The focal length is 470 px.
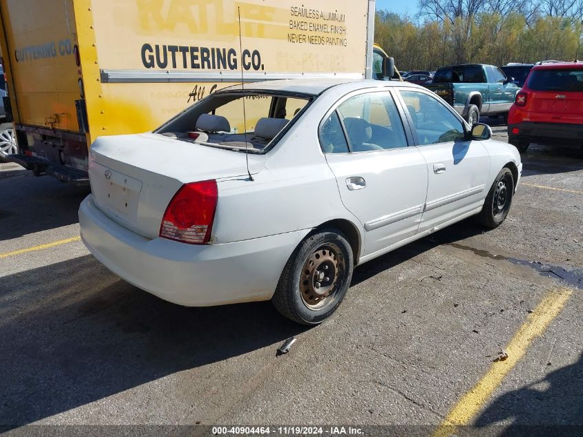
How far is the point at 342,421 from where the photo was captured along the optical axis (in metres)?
2.42

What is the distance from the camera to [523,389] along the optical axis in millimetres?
2657

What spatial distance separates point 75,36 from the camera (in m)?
4.85

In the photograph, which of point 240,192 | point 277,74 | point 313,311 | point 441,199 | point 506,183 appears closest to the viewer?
point 240,192

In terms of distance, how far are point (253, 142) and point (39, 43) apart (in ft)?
12.6

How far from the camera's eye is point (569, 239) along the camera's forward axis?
16.6 ft

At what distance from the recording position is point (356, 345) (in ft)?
10.1

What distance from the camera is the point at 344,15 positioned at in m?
7.69

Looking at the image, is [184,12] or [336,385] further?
[184,12]

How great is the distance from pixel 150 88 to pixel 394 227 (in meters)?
3.42

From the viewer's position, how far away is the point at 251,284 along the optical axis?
2.83 meters

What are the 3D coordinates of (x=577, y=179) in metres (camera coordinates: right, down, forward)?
(4.76, -0.64, 7.87)

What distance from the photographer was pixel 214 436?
2.32 m

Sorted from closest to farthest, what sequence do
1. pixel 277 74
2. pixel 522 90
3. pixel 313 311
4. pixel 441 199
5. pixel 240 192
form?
pixel 240 192, pixel 313 311, pixel 441 199, pixel 277 74, pixel 522 90

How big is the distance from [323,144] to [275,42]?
401 cm

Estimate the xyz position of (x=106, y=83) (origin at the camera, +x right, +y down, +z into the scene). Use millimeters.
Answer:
(-2008, -1463, 5131)

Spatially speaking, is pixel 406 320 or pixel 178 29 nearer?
pixel 406 320

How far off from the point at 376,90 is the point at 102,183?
2.22 meters

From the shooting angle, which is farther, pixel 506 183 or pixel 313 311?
pixel 506 183

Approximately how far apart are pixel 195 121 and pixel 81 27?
1.84 m

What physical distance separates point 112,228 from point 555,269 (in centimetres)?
379

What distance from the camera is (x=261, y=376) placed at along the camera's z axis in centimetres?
278

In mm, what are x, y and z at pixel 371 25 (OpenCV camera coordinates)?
(1421, -3404, 8345)
